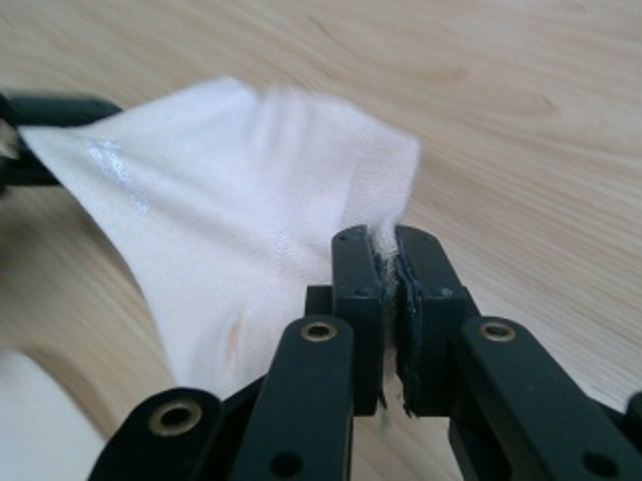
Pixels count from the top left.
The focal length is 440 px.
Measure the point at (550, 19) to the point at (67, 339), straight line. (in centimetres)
24.8 centimetres.
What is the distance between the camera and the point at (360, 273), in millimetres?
85 millimetres.
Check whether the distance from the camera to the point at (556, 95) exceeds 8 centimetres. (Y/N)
Y.
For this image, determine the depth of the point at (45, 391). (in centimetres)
16.0 centimetres.
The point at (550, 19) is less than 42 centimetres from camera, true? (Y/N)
Y.
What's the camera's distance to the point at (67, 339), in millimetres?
172 millimetres.
